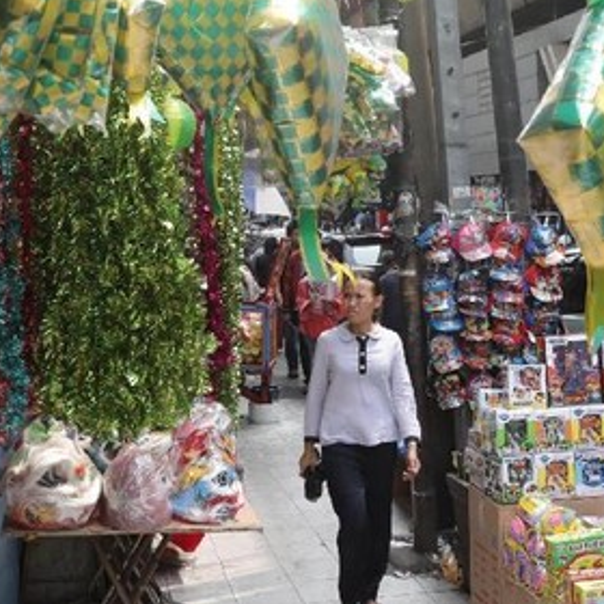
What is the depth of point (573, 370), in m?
4.574
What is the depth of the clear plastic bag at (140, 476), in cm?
383.4
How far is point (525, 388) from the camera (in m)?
4.477
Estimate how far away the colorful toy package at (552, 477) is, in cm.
419.9
